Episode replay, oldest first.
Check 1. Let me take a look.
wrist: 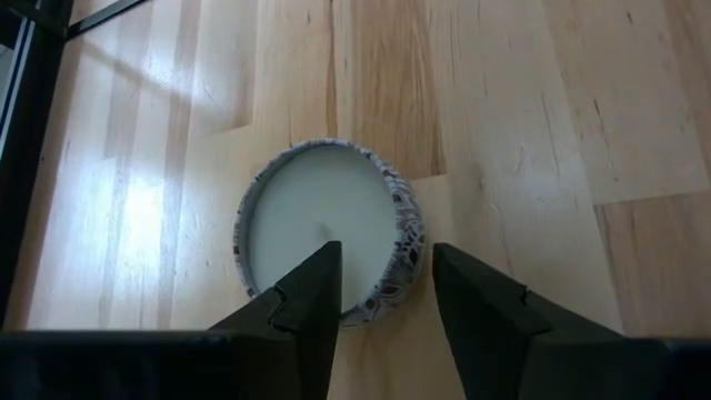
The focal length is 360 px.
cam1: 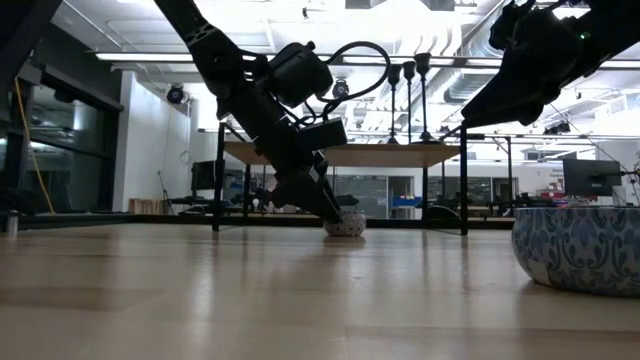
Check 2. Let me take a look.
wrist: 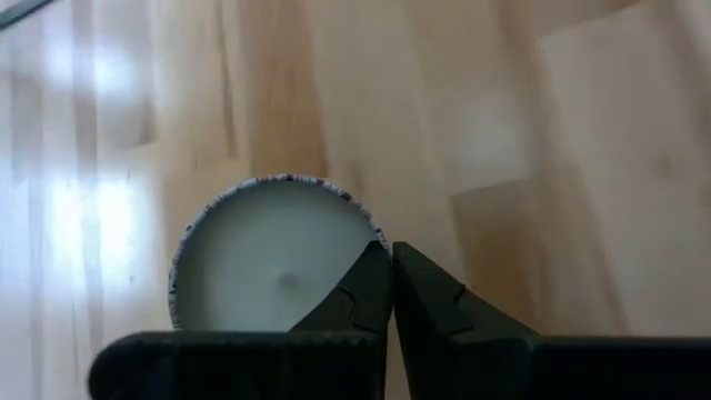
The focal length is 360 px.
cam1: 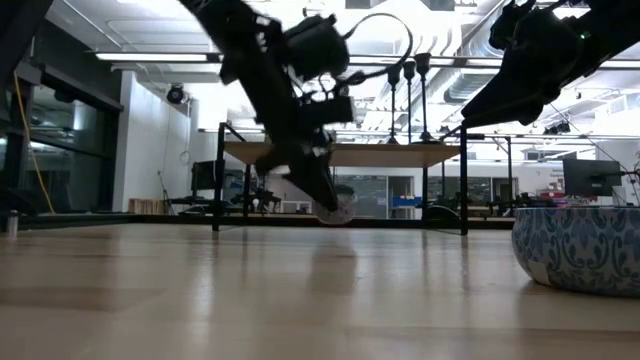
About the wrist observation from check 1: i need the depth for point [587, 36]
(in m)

About 0.124 m.

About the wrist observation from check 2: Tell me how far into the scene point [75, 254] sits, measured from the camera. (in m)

Close to 0.193 m.

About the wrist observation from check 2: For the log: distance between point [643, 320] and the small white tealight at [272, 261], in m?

About 0.113 m.

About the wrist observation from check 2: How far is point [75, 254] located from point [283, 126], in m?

Just about 0.140 m.

